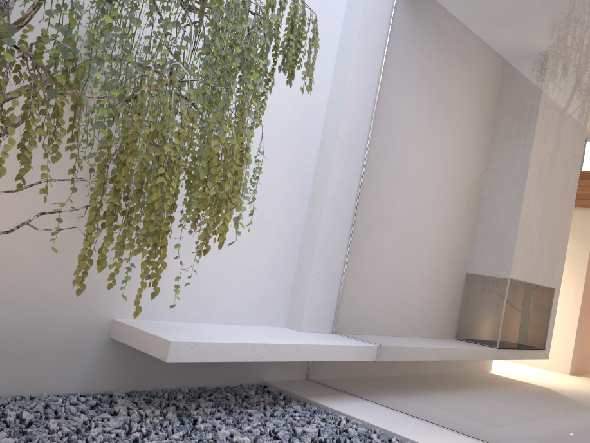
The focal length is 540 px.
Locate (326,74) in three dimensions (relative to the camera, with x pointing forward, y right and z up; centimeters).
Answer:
(415, 22, 108)

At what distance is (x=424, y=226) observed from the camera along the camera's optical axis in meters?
3.56

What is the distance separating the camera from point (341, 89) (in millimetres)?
4075

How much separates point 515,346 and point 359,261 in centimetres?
144

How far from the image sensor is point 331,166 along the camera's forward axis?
157 inches

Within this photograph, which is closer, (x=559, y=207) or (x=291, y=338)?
(x=559, y=207)

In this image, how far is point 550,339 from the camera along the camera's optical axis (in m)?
2.67

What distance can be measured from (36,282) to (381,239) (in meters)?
2.00

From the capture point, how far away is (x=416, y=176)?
3.70 meters

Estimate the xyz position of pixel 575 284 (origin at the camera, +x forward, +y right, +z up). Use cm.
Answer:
(262, 147, -32)

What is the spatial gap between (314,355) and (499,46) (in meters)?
2.26

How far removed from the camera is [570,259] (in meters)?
2.68

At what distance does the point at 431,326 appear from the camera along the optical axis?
3335 millimetres

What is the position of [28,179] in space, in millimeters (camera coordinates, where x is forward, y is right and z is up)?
(3102, -1260, 191)

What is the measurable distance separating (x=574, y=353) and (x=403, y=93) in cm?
227

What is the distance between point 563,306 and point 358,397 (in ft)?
5.39

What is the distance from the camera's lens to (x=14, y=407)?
9.43 feet

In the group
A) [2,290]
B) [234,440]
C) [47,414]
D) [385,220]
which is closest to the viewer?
[234,440]

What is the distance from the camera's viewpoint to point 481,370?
9.75ft

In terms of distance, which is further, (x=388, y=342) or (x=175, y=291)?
(x=388, y=342)

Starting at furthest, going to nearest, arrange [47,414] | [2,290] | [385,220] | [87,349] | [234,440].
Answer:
[385,220]
[87,349]
[2,290]
[47,414]
[234,440]

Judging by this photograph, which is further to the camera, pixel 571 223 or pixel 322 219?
pixel 322 219

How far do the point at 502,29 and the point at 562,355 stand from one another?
2.10 metres
